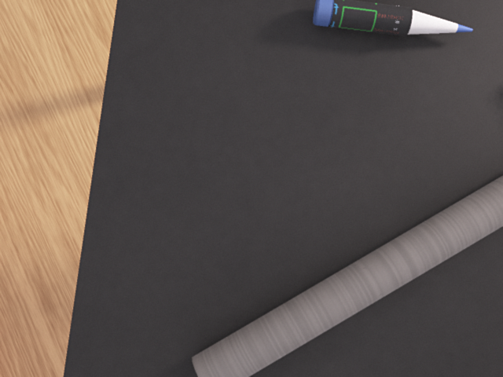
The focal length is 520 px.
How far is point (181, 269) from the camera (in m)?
0.309
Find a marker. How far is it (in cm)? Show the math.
Location: (380, 18)
Endpoints: (315, 10), (471, 29)
Apparent span = √((471 − 315)² + (29 − 10)²) = 157 px
Real span ≈ 9.7 cm
Depth = focal length × real span / apparent span = 520 × 9.7 / 157 = 32.1 cm
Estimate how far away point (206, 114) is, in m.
0.317
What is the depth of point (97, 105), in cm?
58.0
